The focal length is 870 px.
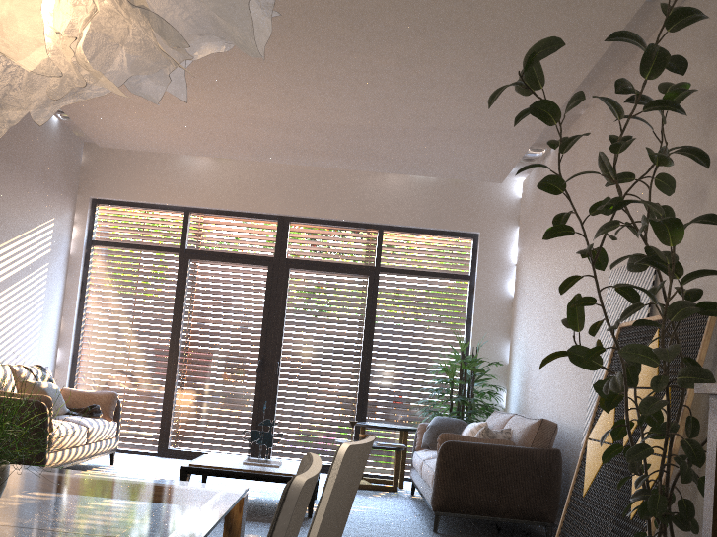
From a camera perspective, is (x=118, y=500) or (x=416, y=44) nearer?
(x=118, y=500)

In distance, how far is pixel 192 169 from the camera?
1018cm

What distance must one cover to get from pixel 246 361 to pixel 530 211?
3.63 m

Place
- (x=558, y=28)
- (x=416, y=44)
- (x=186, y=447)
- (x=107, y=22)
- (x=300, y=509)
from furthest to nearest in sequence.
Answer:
(x=186, y=447)
(x=416, y=44)
(x=558, y=28)
(x=107, y=22)
(x=300, y=509)

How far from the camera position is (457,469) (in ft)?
21.2

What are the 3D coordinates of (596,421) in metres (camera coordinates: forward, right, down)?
(5.93, 1.61, 1.04)

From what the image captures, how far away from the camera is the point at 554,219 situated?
15.5 feet

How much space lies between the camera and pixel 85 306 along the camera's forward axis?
1011cm

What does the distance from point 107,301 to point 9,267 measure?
1.93m

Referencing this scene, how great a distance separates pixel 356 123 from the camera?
26.6 ft

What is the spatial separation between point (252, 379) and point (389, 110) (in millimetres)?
3878

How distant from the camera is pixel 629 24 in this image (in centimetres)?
583

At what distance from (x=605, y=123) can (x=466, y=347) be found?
10.1ft

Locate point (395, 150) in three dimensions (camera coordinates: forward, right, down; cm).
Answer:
(888, 38, -119)

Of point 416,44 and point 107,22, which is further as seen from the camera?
point 416,44

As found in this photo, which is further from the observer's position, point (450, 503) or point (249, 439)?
point (249, 439)

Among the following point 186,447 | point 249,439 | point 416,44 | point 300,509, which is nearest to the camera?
point 300,509

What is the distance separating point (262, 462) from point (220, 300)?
3.43 m

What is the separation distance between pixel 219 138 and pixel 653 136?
4.72 m

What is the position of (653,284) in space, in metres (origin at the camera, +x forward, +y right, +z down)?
(5.36, 1.79, 0.10)

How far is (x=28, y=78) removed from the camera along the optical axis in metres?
1.93

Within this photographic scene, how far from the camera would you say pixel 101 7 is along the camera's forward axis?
186 centimetres

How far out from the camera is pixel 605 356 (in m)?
6.03
